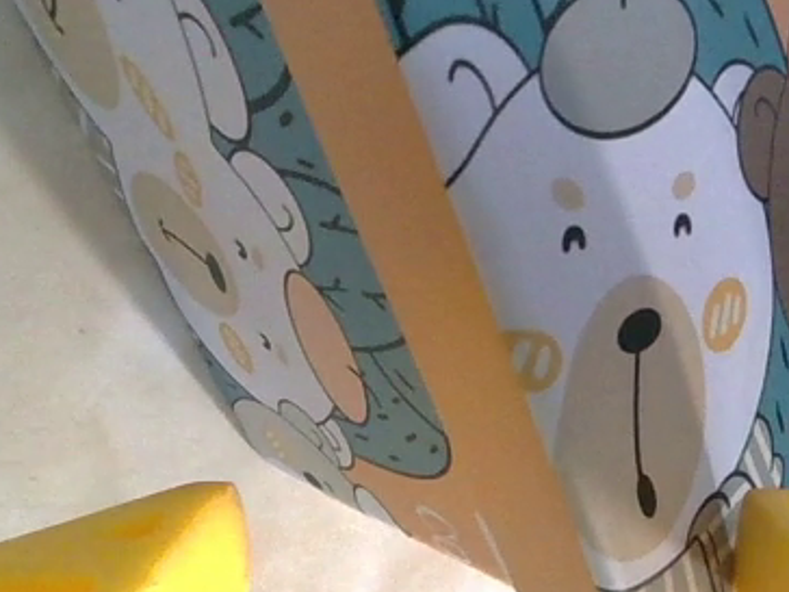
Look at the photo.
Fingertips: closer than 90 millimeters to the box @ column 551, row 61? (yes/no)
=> Yes.
